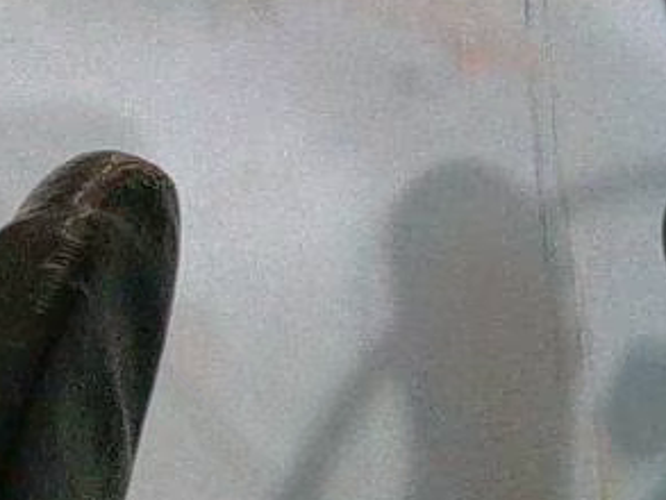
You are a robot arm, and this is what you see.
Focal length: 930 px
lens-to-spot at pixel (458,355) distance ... 15.3 cm
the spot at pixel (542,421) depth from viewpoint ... 14.3 cm
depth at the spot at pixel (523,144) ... 18.8 cm
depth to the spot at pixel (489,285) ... 16.2 cm
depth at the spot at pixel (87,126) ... 20.9 cm
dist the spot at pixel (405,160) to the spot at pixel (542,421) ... 6.5 cm
